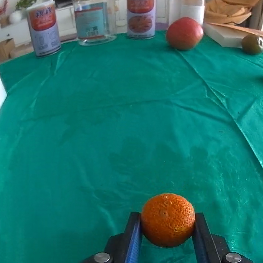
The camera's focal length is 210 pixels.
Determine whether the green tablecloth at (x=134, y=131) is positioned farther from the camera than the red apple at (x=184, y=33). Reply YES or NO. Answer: NO
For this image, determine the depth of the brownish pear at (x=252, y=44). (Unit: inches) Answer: 13.7 inches
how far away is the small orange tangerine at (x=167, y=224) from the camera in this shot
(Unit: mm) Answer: 98 millimeters
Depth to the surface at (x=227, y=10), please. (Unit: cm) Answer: 156.2 centimeters
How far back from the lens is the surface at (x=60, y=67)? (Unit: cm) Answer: 34.4 centimeters
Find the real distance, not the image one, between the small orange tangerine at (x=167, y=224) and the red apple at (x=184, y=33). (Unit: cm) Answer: 32.6 centimeters
